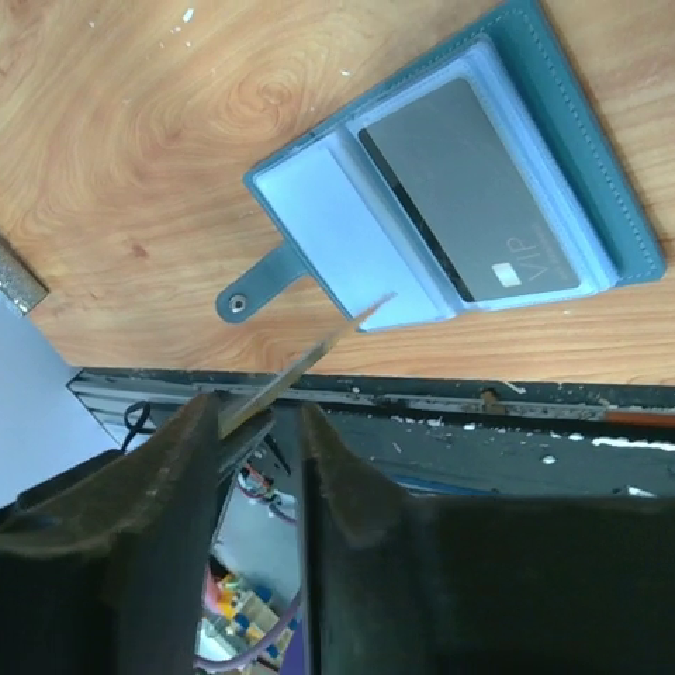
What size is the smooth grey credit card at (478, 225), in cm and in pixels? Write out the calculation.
Real size ≈ 8.3 cm
Endpoints: (410, 105), (518, 294)
Size in the image = √((518 − 410)² + (294 − 105)²) = 218 px
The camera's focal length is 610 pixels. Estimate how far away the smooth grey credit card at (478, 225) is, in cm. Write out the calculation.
Depth = focal length × real size / size in the image = 610 × 8.3 / 218 = 23.2 cm
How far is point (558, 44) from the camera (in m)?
0.177
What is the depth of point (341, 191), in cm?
25.7
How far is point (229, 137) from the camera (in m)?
0.292
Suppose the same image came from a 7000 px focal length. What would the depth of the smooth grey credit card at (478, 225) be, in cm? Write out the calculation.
Depth = focal length × real size / size in the image = 7000 × 8.3 / 218 = 266.5 cm
